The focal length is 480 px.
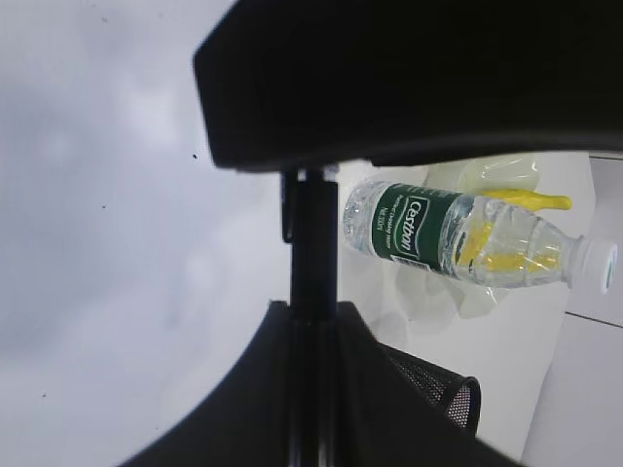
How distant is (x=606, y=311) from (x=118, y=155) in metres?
1.15

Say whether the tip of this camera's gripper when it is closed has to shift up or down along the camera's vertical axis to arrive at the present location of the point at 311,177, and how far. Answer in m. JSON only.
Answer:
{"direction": "up", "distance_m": 0.034}

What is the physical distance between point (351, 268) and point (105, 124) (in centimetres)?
23.9

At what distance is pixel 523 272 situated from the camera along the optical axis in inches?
12.15

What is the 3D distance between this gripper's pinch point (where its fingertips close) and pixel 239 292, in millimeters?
192

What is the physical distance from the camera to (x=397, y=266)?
1.541 feet

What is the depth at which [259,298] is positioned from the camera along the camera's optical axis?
321 millimetres

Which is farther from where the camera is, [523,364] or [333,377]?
[523,364]

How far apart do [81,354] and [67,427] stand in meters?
0.04

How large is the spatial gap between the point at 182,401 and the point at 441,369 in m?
0.19

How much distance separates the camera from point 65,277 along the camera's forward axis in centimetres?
22.0

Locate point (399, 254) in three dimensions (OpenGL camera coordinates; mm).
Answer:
(64, -29, -354)

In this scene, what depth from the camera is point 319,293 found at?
10.3 centimetres

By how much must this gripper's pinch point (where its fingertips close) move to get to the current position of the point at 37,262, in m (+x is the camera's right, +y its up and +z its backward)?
(-0.119, 0.005, -0.089)

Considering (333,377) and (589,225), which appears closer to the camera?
(333,377)

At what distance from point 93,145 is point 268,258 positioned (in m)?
0.14

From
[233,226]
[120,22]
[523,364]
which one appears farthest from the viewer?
[523,364]

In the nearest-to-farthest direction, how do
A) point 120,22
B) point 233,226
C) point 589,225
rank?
point 120,22
point 233,226
point 589,225

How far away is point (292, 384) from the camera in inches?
3.74

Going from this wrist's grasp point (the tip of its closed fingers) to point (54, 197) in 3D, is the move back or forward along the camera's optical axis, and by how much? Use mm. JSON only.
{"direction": "forward", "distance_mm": 91}

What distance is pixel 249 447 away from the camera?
0.206 ft

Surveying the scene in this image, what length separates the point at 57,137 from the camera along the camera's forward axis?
0.688 feet

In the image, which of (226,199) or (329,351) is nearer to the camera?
(329,351)

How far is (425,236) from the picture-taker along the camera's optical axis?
0.33m

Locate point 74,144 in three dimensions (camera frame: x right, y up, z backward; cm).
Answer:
(-10.7, 3.2, -21.5)

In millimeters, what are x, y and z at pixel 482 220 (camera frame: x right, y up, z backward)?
(112, -4, -318)

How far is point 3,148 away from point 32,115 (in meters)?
0.02
